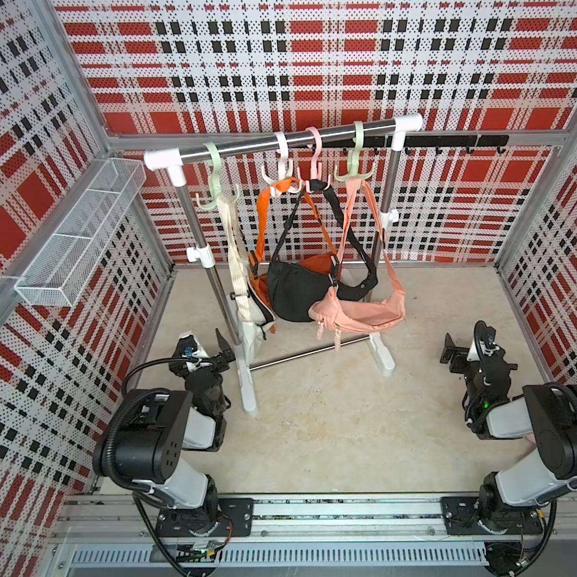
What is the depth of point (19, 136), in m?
0.668
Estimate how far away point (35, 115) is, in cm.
70.7
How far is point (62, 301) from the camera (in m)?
0.644
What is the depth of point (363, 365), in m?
0.992
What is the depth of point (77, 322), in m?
0.825
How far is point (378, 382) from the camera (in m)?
0.951
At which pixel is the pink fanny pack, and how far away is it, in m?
(337, 312), 0.801 m
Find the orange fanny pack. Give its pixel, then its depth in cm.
(261, 279), 82.9 cm
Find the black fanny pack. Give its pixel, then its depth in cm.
(293, 290), 83.4 cm
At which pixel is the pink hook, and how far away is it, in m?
(316, 172), 0.649 m
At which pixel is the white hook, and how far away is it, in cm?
(284, 168), 64.7 cm
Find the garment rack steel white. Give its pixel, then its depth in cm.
(201, 255), 70.3 cm
